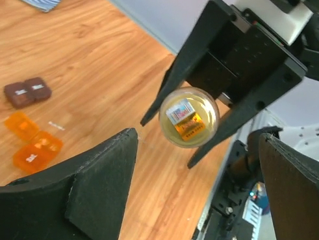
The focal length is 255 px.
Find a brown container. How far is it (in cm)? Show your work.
Pixel: (26, 91)
Edge pixels: (24, 80), (31, 104)
Size in the image = √((31 - 24)² + (104 - 80)²) = 25 px
Physical size ≈ 4.0 cm
Distance from the camera = focal length × physical size / size in the image = 255 × 4.0 / 25 = 40.8 cm
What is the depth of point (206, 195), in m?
0.50
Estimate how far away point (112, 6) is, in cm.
68.3
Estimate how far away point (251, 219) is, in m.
0.52
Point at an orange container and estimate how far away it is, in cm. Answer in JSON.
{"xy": [33, 142], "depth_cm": 36.1}
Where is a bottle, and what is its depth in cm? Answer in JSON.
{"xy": [189, 116], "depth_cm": 17.5}
